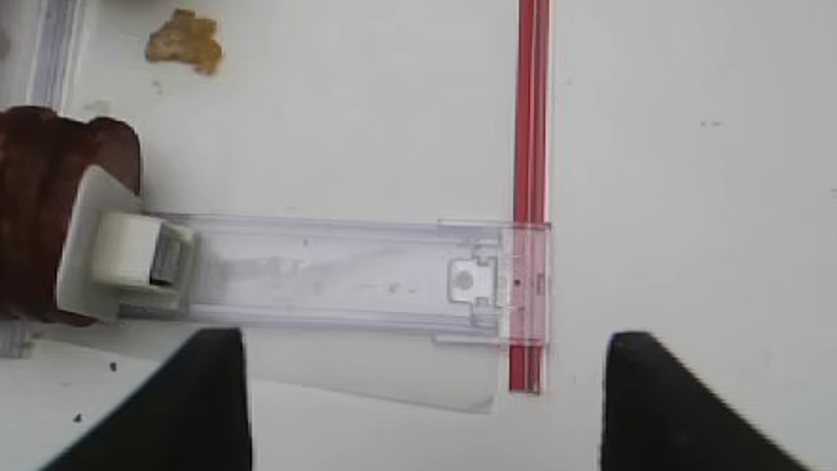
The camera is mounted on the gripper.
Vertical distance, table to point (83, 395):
0.0cm.
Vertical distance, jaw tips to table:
17.2cm.
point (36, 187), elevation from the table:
5.6cm.
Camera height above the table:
29.6cm.
